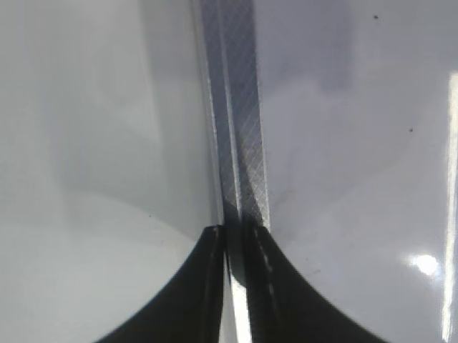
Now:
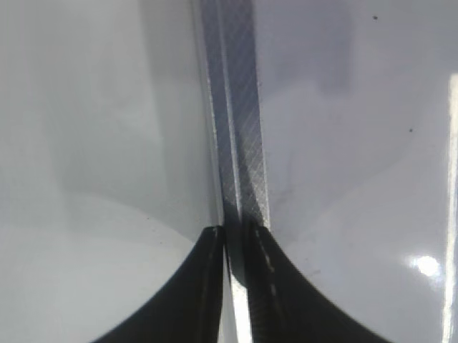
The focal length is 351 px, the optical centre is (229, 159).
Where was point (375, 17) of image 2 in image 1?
[375, 17]
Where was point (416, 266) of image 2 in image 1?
[416, 266]
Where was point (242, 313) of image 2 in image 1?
[243, 312]
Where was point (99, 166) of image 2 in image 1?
[101, 166]
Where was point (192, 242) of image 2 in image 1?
[193, 241]
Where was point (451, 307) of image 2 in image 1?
[450, 307]
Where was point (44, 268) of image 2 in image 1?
[46, 267]
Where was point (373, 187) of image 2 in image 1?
[373, 187]
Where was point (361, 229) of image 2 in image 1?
[360, 228]
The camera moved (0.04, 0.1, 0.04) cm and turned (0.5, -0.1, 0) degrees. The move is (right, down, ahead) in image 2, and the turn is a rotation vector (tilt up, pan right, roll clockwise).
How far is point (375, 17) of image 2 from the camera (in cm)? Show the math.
Match in image 1: (375, 17)
Lens distortion: small
With the camera's turn undone = (375, 17) rotated by (-0.5, 0.1, 0) degrees = (375, 20)
Disparity in y = 20 − 17 = 3 px, too small to triangulate
Depth ≈ 11.5 cm
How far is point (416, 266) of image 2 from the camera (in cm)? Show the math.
Match in image 1: (416, 266)
Lens distortion: small
With the camera's turn undone = (416, 266) rotated by (-0.5, 0.1, 0) degrees = (417, 269)
Disparity in y = 269 − 266 = 3 px, too small to triangulate
Depth ≈ 14.0 cm
